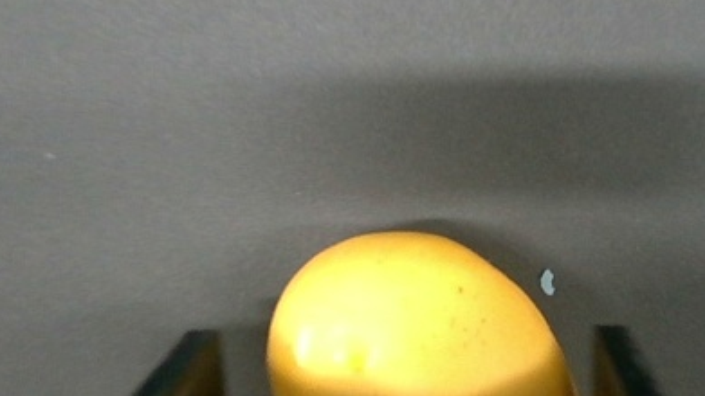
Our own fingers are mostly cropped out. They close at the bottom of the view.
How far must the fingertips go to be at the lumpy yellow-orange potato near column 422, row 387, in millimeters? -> 39
